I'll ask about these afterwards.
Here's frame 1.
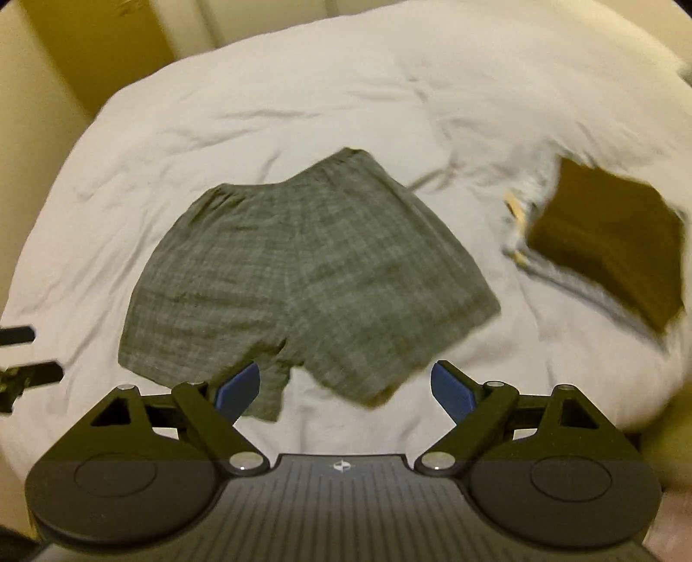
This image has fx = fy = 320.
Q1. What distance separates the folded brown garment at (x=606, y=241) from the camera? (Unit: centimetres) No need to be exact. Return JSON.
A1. {"estimate_cm": 33}

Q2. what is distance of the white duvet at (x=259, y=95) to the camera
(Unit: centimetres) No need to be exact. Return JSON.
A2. {"estimate_cm": 63}

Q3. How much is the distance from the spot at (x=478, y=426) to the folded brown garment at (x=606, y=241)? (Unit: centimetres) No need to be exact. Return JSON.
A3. {"estimate_cm": 43}

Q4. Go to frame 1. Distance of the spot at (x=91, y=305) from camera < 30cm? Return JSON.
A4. {"estimate": false}

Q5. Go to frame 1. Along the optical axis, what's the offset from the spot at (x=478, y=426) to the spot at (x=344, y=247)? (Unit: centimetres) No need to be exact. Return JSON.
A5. {"estimate_cm": 35}

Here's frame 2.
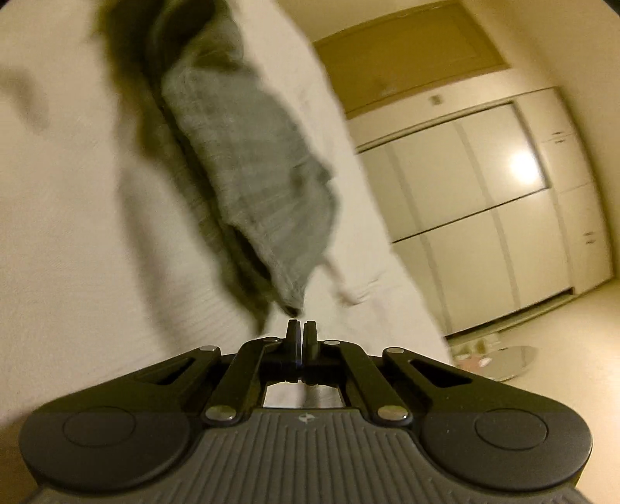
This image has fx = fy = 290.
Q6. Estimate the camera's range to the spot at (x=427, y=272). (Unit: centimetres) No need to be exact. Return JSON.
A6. {"estimate_cm": 217}

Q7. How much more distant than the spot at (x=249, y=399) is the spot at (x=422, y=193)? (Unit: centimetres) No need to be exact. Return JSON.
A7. {"estimate_cm": 202}

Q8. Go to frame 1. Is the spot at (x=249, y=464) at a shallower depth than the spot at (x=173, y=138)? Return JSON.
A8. {"estimate": true}

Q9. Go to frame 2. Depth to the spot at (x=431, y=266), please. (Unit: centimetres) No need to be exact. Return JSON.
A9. {"estimate_cm": 216}

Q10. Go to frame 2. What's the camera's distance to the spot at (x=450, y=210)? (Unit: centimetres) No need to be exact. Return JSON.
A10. {"estimate_cm": 204}

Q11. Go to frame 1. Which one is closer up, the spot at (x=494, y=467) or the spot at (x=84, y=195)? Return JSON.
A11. {"estimate": "spot at (x=494, y=467)"}

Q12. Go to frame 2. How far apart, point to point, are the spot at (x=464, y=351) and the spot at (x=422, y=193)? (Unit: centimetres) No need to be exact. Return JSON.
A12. {"estimate_cm": 139}

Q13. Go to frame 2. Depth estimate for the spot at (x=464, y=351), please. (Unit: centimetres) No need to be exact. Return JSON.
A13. {"estimate_cm": 216}

